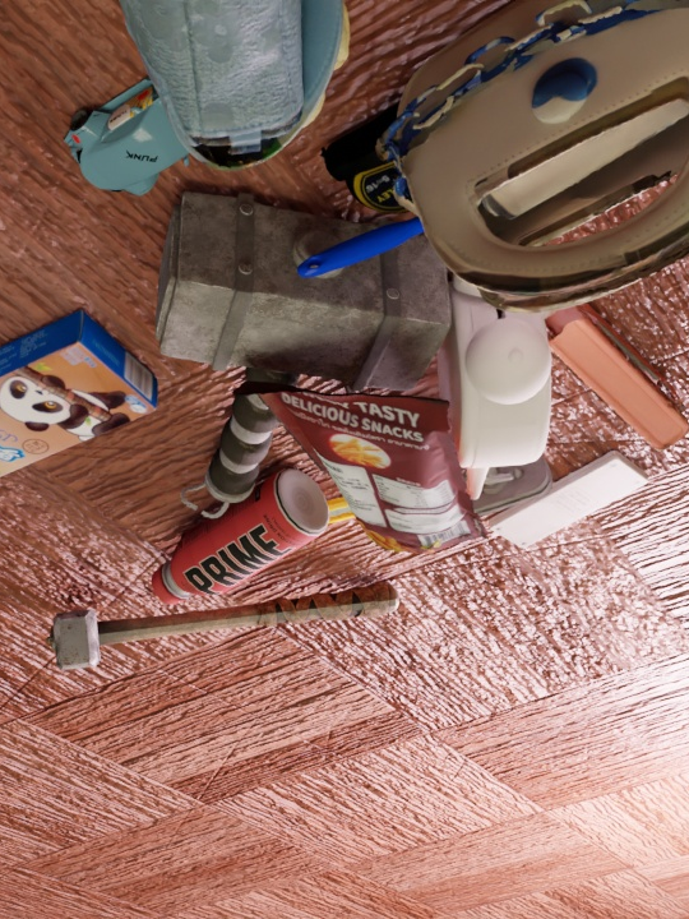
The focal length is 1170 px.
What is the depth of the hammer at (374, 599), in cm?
107.4
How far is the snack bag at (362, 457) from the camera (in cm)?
77.4
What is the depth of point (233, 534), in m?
0.951
